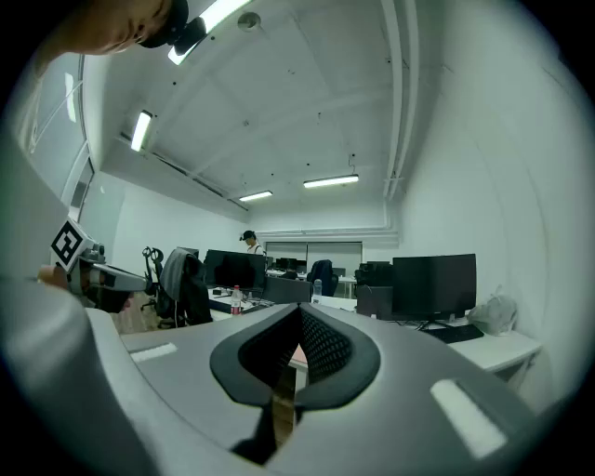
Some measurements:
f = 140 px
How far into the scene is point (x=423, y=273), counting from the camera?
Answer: around 67cm
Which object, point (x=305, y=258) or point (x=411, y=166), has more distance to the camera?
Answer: point (x=305, y=258)
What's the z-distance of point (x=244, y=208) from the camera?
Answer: around 565cm
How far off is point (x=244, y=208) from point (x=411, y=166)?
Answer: around 574cm
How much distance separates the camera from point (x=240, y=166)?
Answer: around 341cm
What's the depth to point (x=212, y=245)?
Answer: around 423cm
